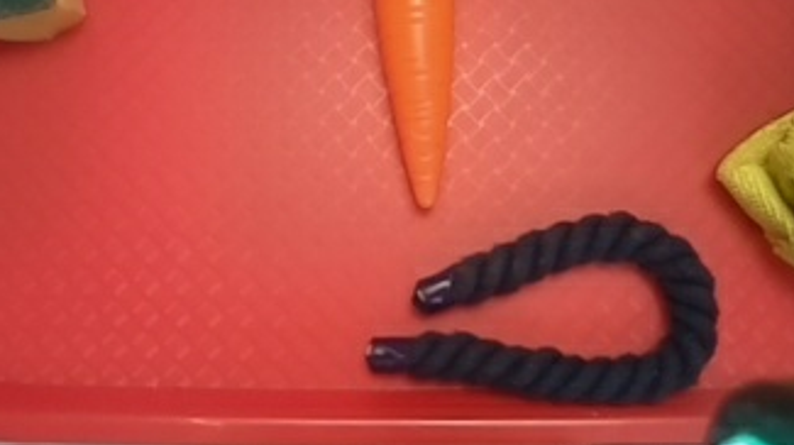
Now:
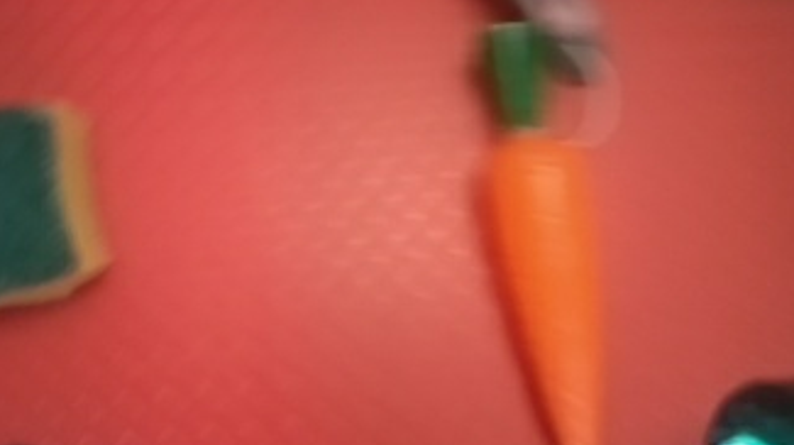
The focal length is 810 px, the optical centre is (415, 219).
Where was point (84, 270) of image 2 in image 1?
[60, 8]
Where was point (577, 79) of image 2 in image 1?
out of view
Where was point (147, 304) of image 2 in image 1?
[110, 47]
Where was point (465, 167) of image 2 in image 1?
out of view
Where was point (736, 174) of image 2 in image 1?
out of view
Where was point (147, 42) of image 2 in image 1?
out of view
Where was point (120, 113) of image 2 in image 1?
out of view
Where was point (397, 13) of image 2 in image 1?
out of view
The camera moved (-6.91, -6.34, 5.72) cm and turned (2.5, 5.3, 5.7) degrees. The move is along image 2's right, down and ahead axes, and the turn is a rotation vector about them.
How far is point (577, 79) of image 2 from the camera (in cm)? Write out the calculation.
Same point in image 1: out of view, so can't triangulate
Depth ≈ 24.9 cm
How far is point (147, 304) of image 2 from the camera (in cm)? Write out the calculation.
Same point in image 1: (110, 47)
Lens distortion: small
Corrected for the turn = (110, 47) rotated by (-2.5, -5.3, -5.7) degrees = (9, 113)
Shift in y = 113 - 304 = -191 px
Pixels from centre = 113 - 219 = -106 px
Depth = (focal length · move down - pixels from centre · move ahead) / shift = (810 · (-6.34) - (-106) · 5.72) / (-191) = (-5135.4 - (-606.32)) / (-191) = -4529.08 / (-191) = 23.7 cm
